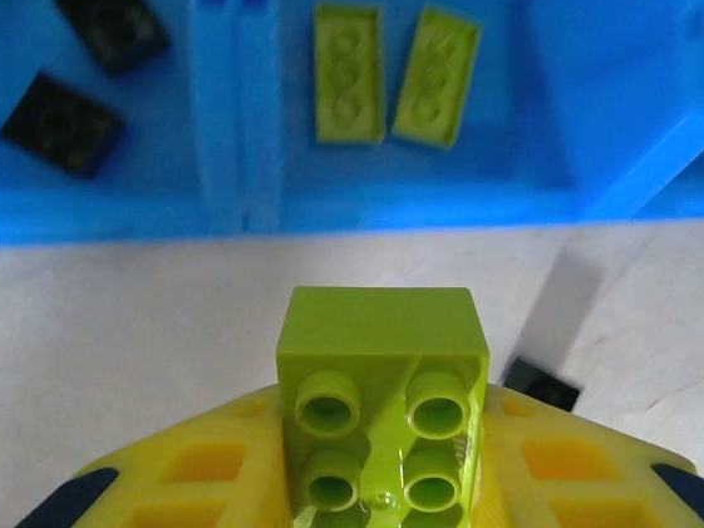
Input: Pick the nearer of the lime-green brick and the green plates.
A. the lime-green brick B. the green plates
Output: A
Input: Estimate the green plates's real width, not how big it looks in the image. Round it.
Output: 0.03 m
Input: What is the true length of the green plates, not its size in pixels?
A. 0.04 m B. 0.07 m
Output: B
